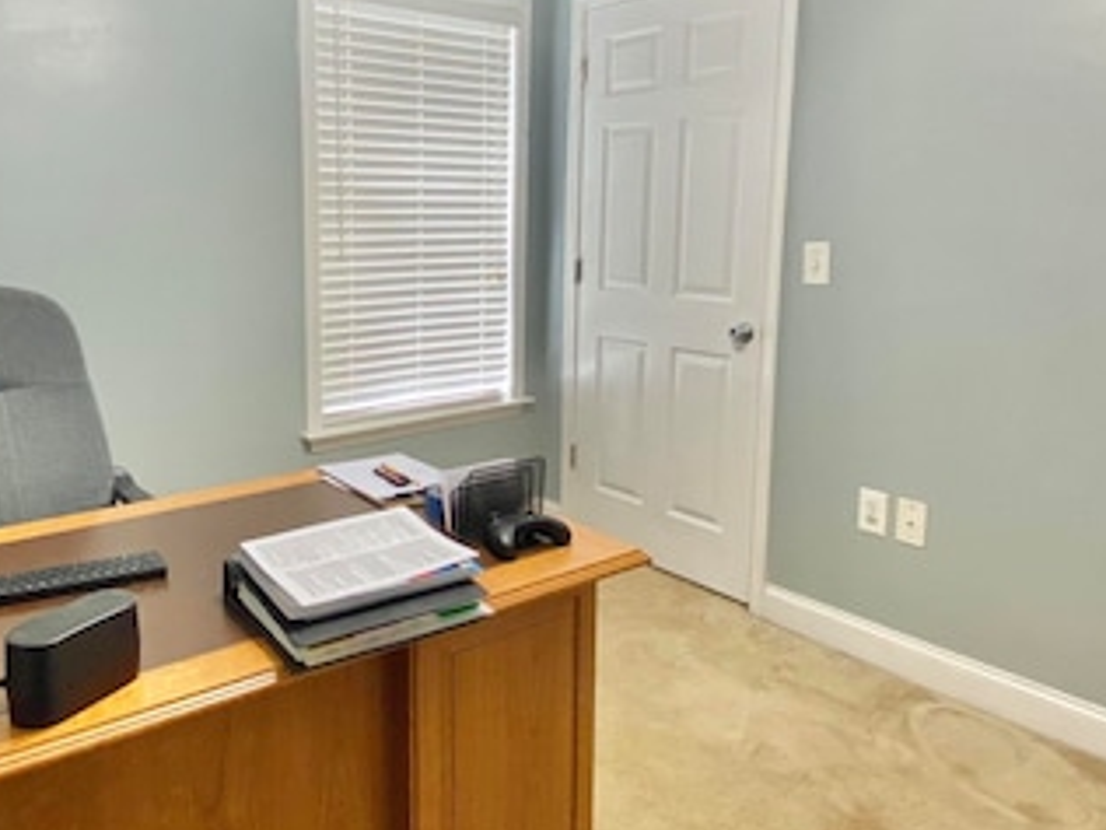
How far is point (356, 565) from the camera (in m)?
1.234
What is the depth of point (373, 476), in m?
1.712
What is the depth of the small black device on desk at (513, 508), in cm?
146.7
